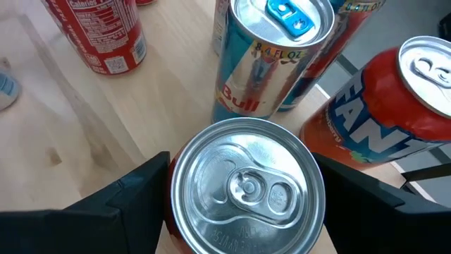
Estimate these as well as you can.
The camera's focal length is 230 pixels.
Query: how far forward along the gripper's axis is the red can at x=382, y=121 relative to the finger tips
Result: 27 millimetres.
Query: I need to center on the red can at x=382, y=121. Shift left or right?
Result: Right.
